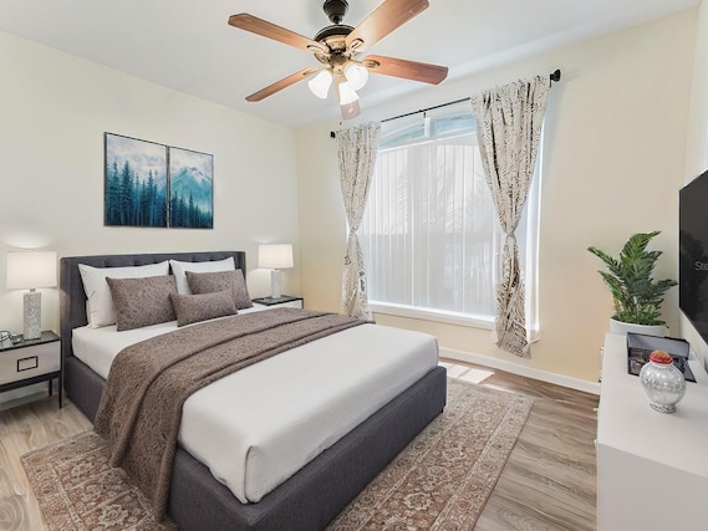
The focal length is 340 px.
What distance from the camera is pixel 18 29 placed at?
2429 mm

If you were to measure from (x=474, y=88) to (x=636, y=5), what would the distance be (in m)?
1.22

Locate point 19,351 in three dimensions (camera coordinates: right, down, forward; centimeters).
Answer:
(-230, 59, 229)

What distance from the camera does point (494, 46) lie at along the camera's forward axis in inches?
111

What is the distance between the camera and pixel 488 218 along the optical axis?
3.33 meters

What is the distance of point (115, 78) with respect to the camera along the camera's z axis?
9.90 ft

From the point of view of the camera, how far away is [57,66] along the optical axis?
8.87ft

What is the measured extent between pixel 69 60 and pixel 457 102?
3.42 meters

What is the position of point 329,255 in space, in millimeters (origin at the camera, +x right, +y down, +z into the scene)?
(-340, -132, 4587)

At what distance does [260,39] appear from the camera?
2620 mm

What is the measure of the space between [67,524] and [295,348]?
4.18ft

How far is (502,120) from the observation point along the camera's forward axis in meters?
3.06

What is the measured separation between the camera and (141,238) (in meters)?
3.27

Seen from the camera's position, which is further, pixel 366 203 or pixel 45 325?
pixel 366 203

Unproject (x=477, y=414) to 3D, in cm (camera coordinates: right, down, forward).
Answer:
(89, 108, 249)

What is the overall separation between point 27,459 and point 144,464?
0.99 metres

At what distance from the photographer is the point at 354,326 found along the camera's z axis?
2.64 metres

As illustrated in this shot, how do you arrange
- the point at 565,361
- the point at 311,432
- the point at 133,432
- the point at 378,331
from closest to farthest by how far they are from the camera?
the point at 311,432
the point at 133,432
the point at 378,331
the point at 565,361

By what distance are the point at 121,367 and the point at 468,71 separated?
12.0 feet

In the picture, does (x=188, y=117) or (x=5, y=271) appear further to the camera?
(x=188, y=117)

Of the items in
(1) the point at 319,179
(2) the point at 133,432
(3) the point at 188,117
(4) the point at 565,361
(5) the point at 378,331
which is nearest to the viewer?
(2) the point at 133,432

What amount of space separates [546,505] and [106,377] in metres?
2.58

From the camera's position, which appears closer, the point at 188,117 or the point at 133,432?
the point at 133,432
